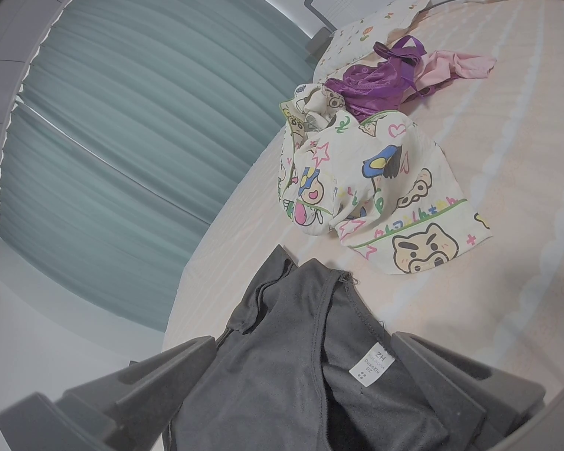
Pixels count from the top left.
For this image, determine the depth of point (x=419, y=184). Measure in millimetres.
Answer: 136
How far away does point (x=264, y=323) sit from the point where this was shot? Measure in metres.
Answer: 0.219
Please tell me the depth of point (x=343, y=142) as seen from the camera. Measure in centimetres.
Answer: 17.5
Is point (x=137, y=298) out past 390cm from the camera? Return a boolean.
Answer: False
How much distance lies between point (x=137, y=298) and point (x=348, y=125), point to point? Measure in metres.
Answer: 2.437
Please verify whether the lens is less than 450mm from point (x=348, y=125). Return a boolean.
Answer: True
